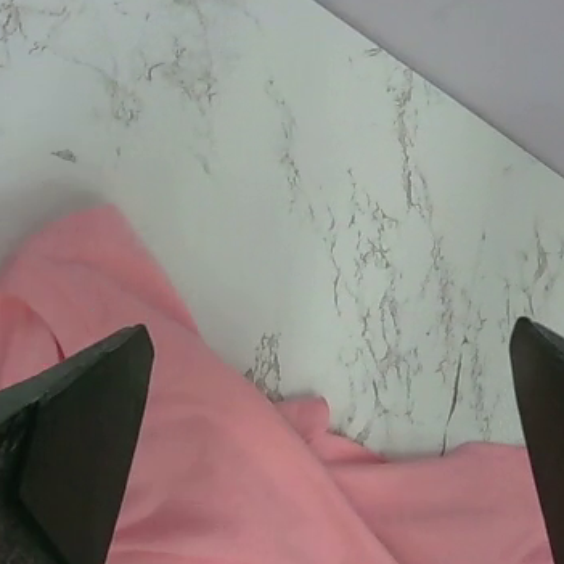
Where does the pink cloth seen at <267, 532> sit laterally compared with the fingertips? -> I'd say 37 millimeters to the left.
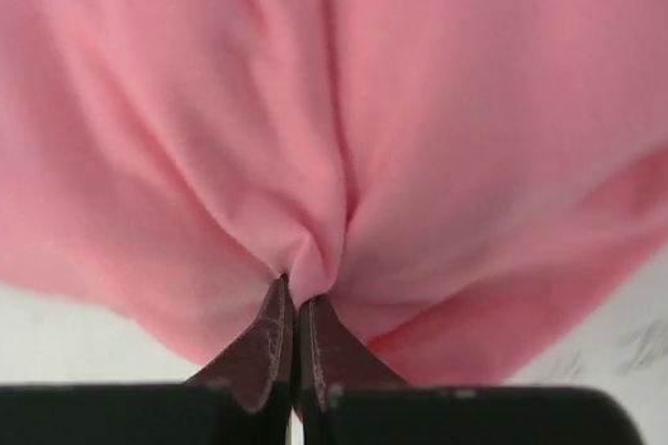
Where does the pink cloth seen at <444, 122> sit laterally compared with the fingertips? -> I'd say 38 millimeters to the right.
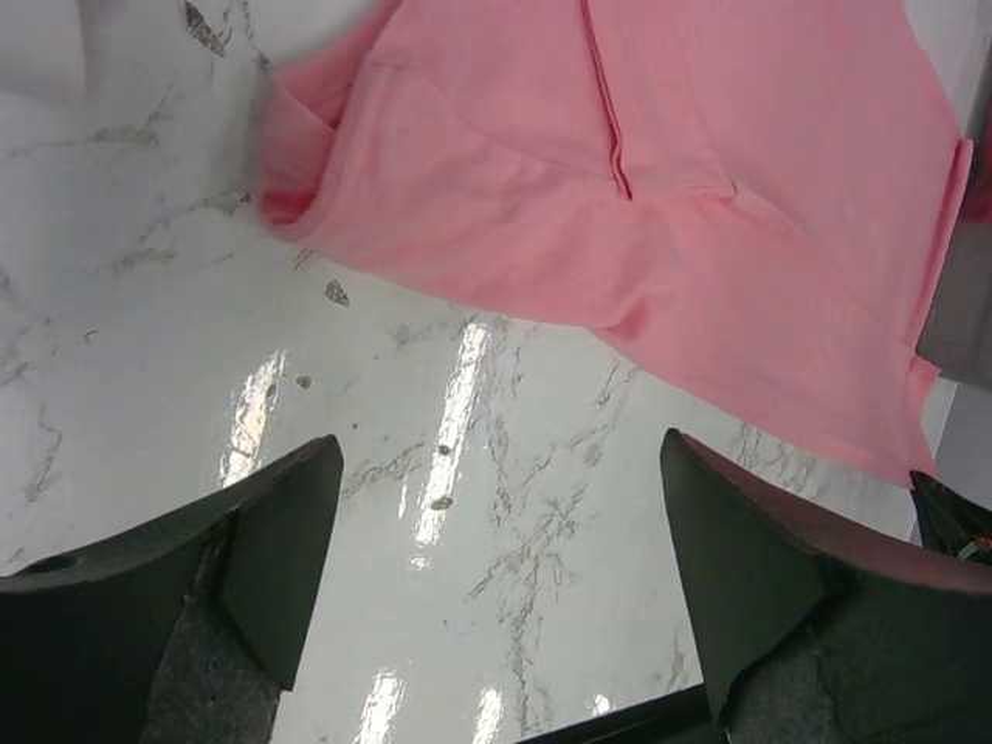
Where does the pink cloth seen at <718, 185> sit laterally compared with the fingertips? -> I'd say 118 millimeters to the right.
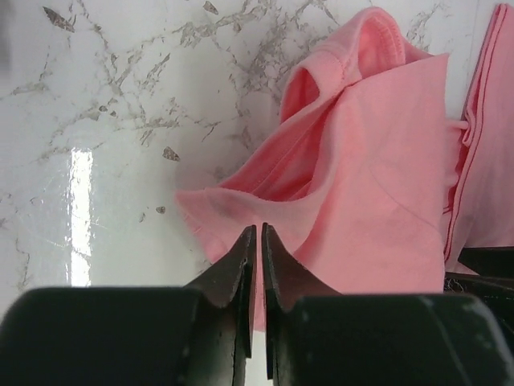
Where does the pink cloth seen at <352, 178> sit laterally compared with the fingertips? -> I'd say 54 millimeters to the right.
